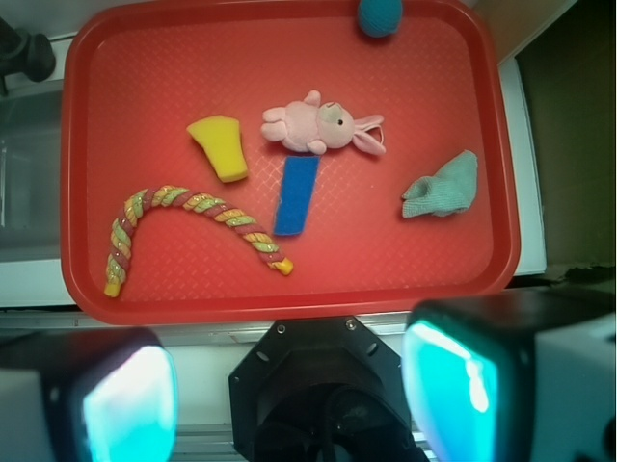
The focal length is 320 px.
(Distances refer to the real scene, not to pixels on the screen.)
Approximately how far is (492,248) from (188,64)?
0.338m

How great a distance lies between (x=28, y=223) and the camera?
299 mm

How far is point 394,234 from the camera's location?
29.1cm

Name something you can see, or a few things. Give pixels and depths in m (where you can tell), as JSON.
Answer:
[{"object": "yellow sponge wedge", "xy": [219, 145], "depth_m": 0.278}, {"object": "pink plush bunny", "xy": [318, 128], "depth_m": 0.277}, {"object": "striped rope toy", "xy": [193, 204]}, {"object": "cloth", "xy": [442, 186]}, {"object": "tray", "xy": [145, 95], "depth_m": 0.297}, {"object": "bright blue sponge", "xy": [296, 196], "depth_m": 0.287}]

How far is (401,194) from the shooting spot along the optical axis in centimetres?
29.4

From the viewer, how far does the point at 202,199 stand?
0.283 metres

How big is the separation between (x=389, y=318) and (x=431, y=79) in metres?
0.232

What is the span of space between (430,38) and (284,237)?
0.807 feet

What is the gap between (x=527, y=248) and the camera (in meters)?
0.298

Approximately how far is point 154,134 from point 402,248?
25.5 centimetres

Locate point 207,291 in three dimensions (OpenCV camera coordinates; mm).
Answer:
(-77, 50, 285)

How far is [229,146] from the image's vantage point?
10.97 inches

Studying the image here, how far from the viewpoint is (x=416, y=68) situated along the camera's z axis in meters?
0.301

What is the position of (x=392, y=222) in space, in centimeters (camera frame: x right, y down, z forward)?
(9.2, -1.2, 29.2)

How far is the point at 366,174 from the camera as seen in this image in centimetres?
29.5
